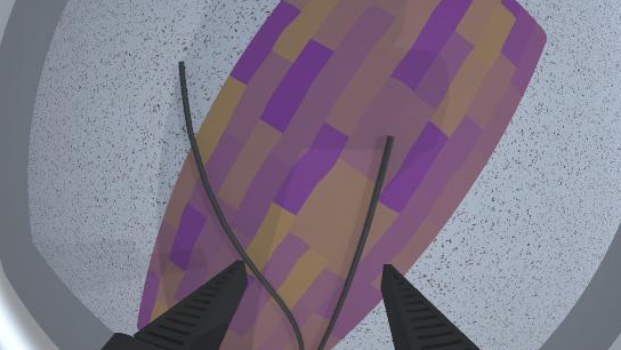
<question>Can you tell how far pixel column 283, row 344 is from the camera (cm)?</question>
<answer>The depth is 22.8 centimetres.</answer>
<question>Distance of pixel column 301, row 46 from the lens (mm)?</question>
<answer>The camera is 176 millimetres from pixel column 301, row 46.</answer>
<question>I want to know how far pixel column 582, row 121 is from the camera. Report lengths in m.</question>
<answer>Depth: 0.151 metres.</answer>
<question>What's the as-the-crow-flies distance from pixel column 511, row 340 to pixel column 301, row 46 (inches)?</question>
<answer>The distance is about 16.6 inches.</answer>
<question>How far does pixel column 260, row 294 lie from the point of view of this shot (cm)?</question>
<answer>21.8 centimetres.</answer>
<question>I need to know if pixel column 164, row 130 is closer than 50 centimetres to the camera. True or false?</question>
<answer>True</answer>
